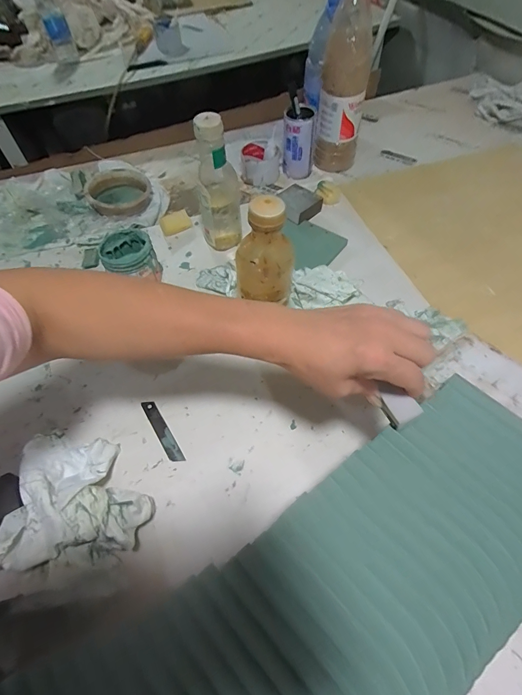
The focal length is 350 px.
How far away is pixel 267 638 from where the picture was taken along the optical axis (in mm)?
248

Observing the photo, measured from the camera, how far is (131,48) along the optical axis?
3.686 ft

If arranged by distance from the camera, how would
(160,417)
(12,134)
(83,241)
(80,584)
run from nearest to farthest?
(80,584)
(160,417)
(83,241)
(12,134)

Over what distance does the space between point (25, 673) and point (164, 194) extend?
0.77 m

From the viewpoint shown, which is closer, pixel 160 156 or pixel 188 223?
pixel 188 223

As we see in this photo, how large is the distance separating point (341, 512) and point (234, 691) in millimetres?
141

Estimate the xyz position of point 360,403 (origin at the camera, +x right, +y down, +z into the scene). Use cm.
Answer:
(13.3, 7.6, 47.2)

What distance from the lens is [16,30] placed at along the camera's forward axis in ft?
3.46

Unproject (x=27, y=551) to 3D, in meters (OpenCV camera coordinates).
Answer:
(-0.215, 0.189, 0.314)

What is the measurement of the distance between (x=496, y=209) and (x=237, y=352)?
2.095ft

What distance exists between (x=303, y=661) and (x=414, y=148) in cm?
96.8

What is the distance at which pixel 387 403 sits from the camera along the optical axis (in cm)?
31.0

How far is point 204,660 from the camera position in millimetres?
240

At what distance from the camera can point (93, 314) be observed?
27.4cm

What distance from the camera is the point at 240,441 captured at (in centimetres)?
44.7

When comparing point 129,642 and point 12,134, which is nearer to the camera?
point 129,642

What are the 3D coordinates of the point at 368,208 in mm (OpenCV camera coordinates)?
(204, -264, 686)

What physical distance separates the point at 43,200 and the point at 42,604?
694 millimetres

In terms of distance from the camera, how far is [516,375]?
374 millimetres

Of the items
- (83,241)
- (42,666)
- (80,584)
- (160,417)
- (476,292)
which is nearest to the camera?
(42,666)

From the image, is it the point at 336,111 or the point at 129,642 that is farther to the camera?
the point at 336,111

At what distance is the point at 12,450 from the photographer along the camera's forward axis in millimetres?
444

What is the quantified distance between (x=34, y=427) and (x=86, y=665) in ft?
1.03
